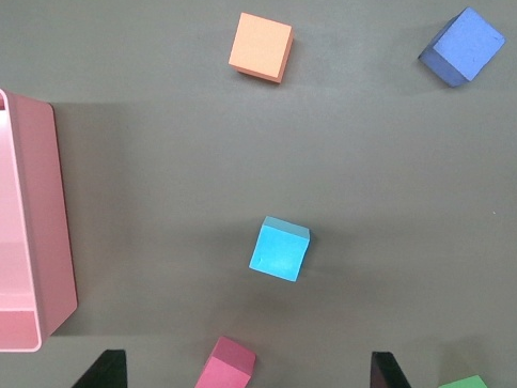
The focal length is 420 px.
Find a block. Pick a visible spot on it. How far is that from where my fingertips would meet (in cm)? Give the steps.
Where the fingertips would meet: pixel (250, 361), depth ≈ 16.4 cm
Block: pixel (469, 42), depth ≈ 46.2 cm
Forward = object depth - fingertip depth = 46.2 - 16.4 = 29.8 cm
Right of the fingertips ≈ 22.7 cm
Down from the fingertips ≈ -24.5 cm
Straight-line distance = √(forward² + right² + down²) = √(29.8² + 22.7² + (-24.5)²) = 44.8 cm
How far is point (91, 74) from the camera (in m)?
0.554
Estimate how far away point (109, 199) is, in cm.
57.8
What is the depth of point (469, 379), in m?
0.582
